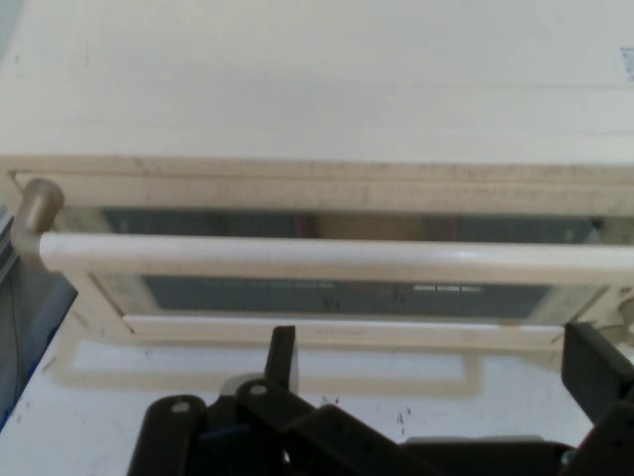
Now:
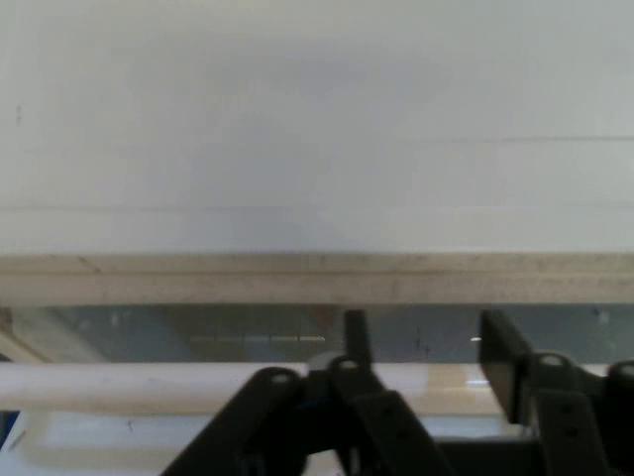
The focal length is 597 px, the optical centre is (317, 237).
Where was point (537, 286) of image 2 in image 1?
[470, 194]
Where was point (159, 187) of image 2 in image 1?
[193, 113]
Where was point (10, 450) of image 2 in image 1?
[42, 372]
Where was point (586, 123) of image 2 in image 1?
[510, 77]
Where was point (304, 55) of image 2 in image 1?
[303, 24]
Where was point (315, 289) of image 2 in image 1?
[306, 194]
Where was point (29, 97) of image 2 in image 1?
[95, 48]
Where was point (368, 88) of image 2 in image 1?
[350, 49]
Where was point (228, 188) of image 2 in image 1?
[243, 115]
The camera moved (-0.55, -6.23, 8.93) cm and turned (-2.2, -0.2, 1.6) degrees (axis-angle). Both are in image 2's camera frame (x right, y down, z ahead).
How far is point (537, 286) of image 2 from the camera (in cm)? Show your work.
In image 1: (470, 194)
Lens distortion: small
With the camera's turn undone = (470, 194) rotated by (2.2, 0.2, -1.6) degrees = (471, 167)
Disparity in y = 167 − 286 = -119 px
Pixels from centre = 167 − 237 = -70 px
Depth = (focal length × move down − pixels from centre × move ahead) / disparity = (597 × (-6.23) − (-70) × 8.93) / (-119) = (-3719.31 − (-625.1)) / (-119) = -3094.21 / (-119) = 26.0 cm
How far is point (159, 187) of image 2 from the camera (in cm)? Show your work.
In image 1: (193, 113)
Lens distortion: small
With the camera's turn undone = (193, 113) rotated by (2.2, 0.2, -1.6) degrees = (190, 93)
Disparity in y = 93 − 187 = -94 px
Pixels from centre = 93 − 237 = -144 px
Depth = (focal length × move down − pixels from centre × move ahead) / disparity = (597 × (-6.23) − (-144) × 8.93) / (-94) = (-3719.31 − (-1285.92)) / (-94) = -2433.39 / (-94) = 25.9 cm
